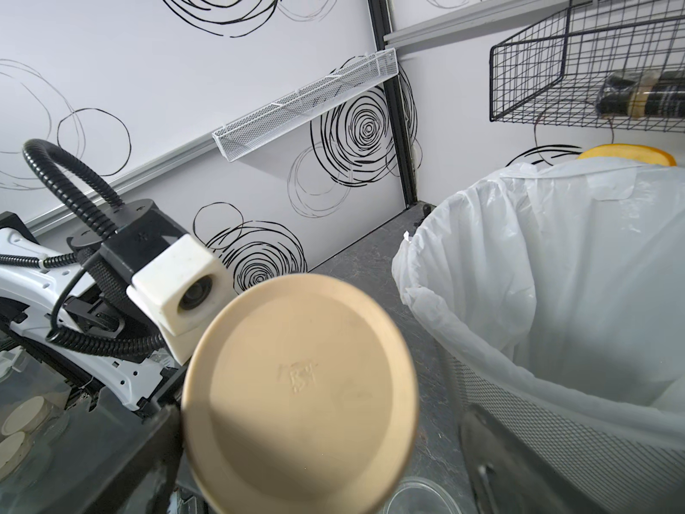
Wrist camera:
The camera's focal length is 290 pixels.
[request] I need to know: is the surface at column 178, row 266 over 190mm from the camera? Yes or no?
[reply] no
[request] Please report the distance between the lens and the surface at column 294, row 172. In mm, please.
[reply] 757mm
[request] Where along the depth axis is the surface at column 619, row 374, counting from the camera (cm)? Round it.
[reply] 34cm
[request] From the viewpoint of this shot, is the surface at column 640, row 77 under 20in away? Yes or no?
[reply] yes
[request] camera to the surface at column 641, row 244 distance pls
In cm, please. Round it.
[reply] 30cm
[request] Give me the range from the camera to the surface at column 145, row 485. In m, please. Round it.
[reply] 0.07m
